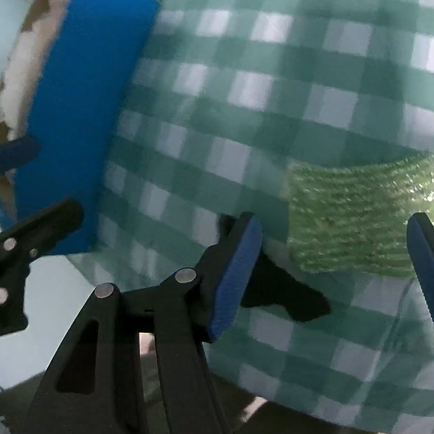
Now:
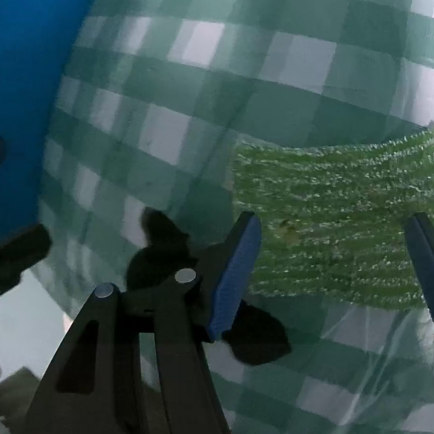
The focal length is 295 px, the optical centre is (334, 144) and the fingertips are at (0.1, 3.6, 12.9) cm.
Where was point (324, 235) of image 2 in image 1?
[354, 226]
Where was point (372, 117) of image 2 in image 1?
[383, 145]
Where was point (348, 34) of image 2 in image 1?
[365, 86]
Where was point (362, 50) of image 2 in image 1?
[375, 98]
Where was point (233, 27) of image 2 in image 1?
[279, 79]
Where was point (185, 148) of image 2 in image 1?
[247, 169]
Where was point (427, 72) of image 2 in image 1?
[421, 112]
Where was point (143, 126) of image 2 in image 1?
[209, 153]
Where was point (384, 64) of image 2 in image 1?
[391, 107]
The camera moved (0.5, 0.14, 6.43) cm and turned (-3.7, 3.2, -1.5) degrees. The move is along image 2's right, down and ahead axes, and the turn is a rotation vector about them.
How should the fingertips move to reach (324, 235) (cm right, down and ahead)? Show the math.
Match in image 1: (354, 226)
Lens distortion: small
Without the rotation = (354, 226) rotated by (3.7, -3.2, 1.5) degrees = (335, 206)
Disparity in y = 206 - 235 = -29 px
Pixels from centre = 206 - 144 = 62 px
Depth = (focal length * move down - pixels from centre * move ahead) / disparity = (295 * 0.14 - 62 * 6.43) / (-29) = (41.3 - 398.66) / (-29) = -357.36 / (-29) = 12.3 cm
Right of the camera = (x - centre x) * depth / focal length = (324 - 334) * 12.3 / 295 = -0.4 cm
Down from the camera = (y - centre y) * depth / focal length = (235 - 144) * 12.3 / 295 = 3.8 cm
From the fingertips = (right, down, depth) - fingertips = (-0.4, 3.8, 12.3) - (0.1, 3.6, 12.9) = (-0.5, 0.2, -0.6) cm
Between the fingers? yes
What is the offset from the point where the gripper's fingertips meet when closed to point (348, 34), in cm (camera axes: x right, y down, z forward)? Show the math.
Match in image 1: (365, 86)
Lens distortion: too large to triangulate
Depth by eye ~ 14.6 cm
Right of the camera ~ 0.7 cm
Down from the camera ~ -5.7 cm
From the fingertips = (right, down, depth) - fingertips = (0.7, -5.7, 14.6) - (0.1, 3.6, 12.9) = (0.6, -9.3, 1.7) cm
Between the fingers? no
